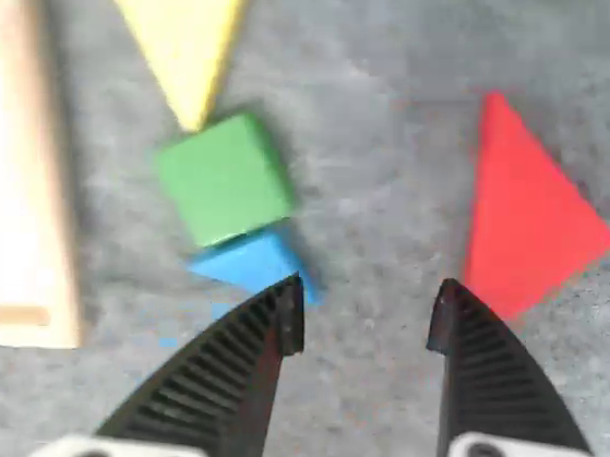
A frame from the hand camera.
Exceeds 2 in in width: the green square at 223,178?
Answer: no
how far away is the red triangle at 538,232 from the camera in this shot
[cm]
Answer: about 18.1 cm
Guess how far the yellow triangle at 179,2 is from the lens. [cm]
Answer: about 14.4 cm
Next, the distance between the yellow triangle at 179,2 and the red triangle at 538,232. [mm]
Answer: about 142 mm
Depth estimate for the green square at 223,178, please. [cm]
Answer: about 16.3 cm
